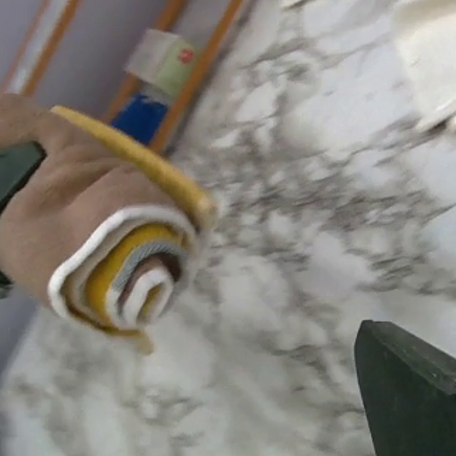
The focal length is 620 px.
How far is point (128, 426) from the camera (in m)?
0.517
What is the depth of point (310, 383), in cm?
37.2
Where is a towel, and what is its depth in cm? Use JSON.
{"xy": [105, 223], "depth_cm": 25.9}
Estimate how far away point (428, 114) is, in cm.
37.5
